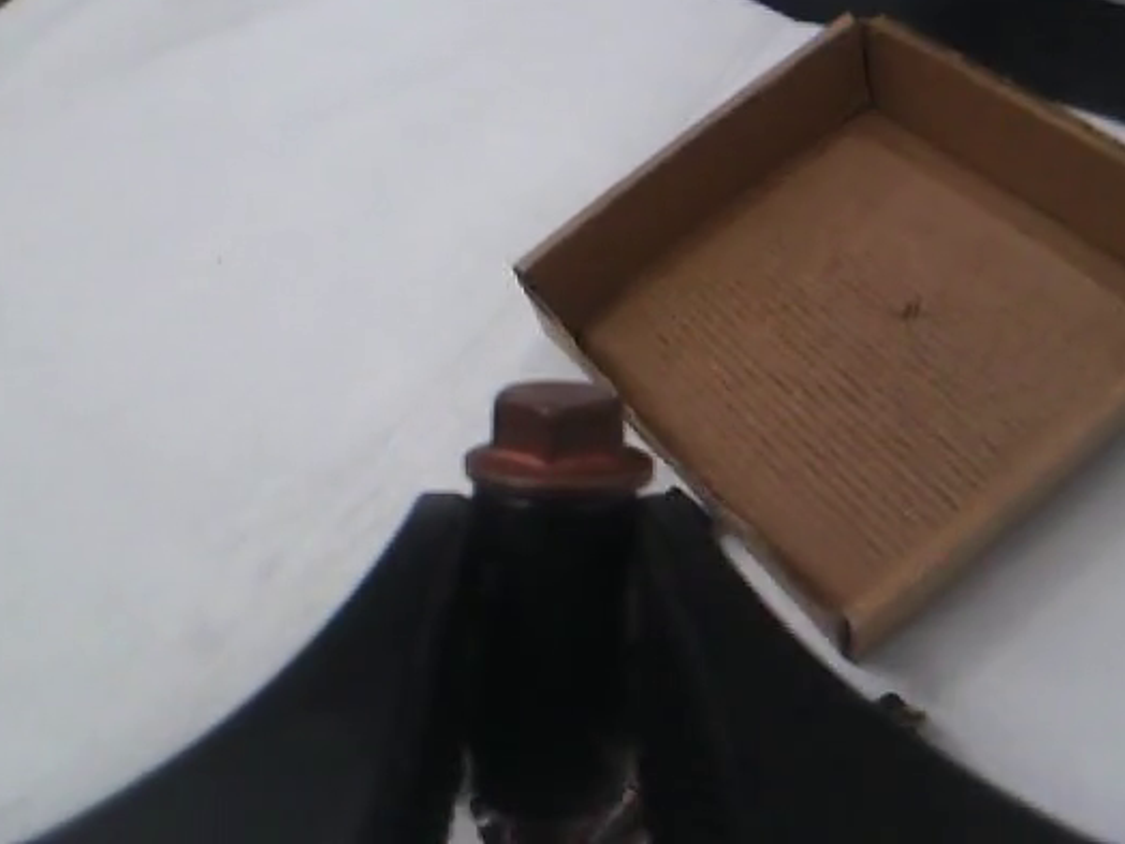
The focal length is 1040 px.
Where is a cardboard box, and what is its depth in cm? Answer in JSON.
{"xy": [889, 290], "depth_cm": 34.5}
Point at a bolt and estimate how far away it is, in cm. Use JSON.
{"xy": [557, 430], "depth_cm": 10.9}
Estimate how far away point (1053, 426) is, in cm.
30.6
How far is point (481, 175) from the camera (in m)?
0.43
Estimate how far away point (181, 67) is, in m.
0.52
